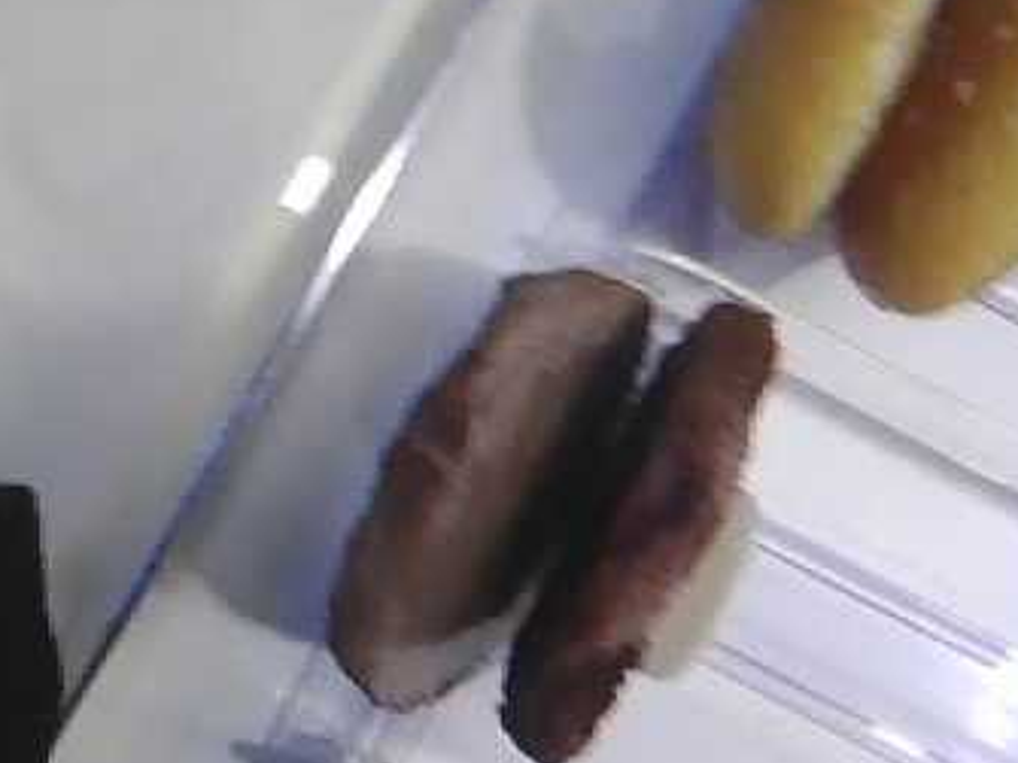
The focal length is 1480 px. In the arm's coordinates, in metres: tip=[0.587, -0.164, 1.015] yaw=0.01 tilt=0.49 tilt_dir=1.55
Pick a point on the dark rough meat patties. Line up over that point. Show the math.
Dark rough meat patties: pixel (554, 524)
Going straight down, the gripper lands at: (552, 487)
Gap right in the picture ≈ 0.000 m
Gap up in the picture ≈ -0.007 m
Picture right, in the arm's axes = (cos(yaw), sin(yaw)) = (cos(0.01), sin(0.01)) = (1.000, 0.010)
Picture up, in the arm's axes = (-sin(yaw), cos(yaw)) = (-0.010, 1.000)
Move = gap right · picture right + gap up · picture up = 0.000 · (1.000, 0.010) + (-0.007) · (-0.010, 1.000) = (0.000, -0.007) m
Goal = tip + move = (0.587, -0.164) + (0.000, -0.007) = (0.587, -0.171) m
Length of the move = √(0.000² + (-0.007)²) = 0.007 m
Lined up to begin with (within 0.02 m)? 0.007 < 0.02, so yes
